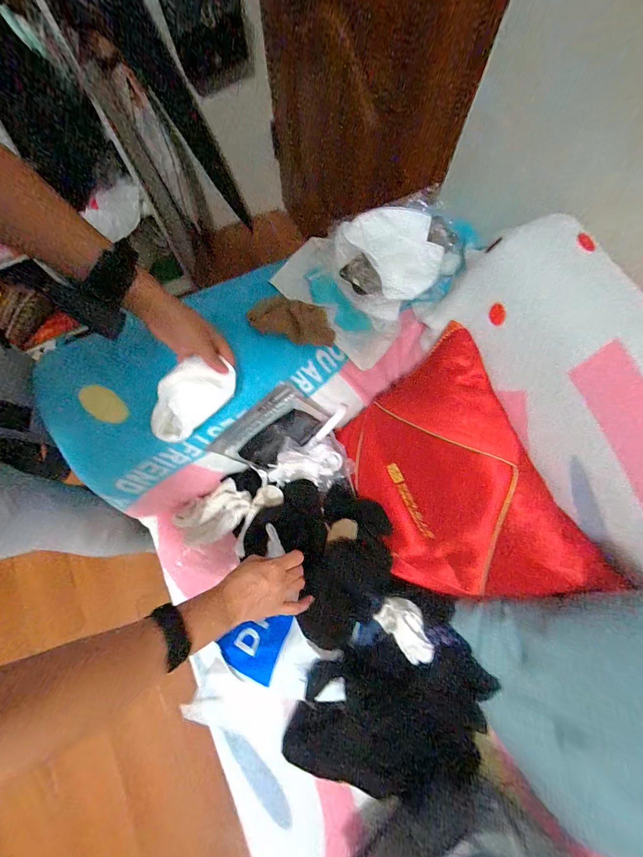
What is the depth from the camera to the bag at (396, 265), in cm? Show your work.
Opposite edges: (341, 289), (470, 227)
Actual size across the line of sight ≈ 21.1 cm
Apparent size = sqrt((470 - 341)^2 + (289 - 227)^2) = 143 px
Focal length ≈ 320 px
Distance = focal length * actual size / apparent size = 320 * 21.1 / 143 = 47.2 cm
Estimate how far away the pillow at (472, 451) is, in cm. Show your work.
Opposite edges: (451, 322), (623, 589)
Actual size across the line of sight ≈ 49.1 cm
Apparent size = sqrt((623 - 451)^2 + (589 - 322)^2) = 318 px
Distance = focal length * actual size / apparent size = 320 * 49.1 / 318 = 49.4 cm
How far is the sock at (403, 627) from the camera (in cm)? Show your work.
Opposite edges: (384, 601), (433, 659)
Actual size across the line of sight ≈ 12.2 cm
Apparent size = sqrt((433 - 384)^2 + (659 - 601)^2) = 76 px
Distance = focal length * actual size / apparent size = 320 * 12.2 / 76 = 51.4 cm
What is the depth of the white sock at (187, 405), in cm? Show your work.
Opposite edges: (151, 432), (229, 363)
Actual size across the line of sight ≈ 14.8 cm
Apparent size = sqrt((229 - 151)^2 + (432 - 363)^2) = 104 px
Distance = focal length * actual size / apparent size = 320 * 14.8 / 104 = 45.5 cm
